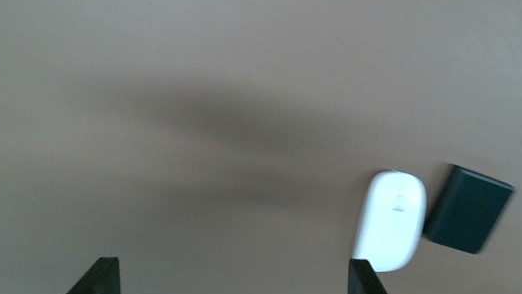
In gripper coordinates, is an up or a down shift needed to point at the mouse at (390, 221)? down
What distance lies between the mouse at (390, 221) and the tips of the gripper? 10.1 inches
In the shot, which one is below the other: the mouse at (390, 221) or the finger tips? the finger tips
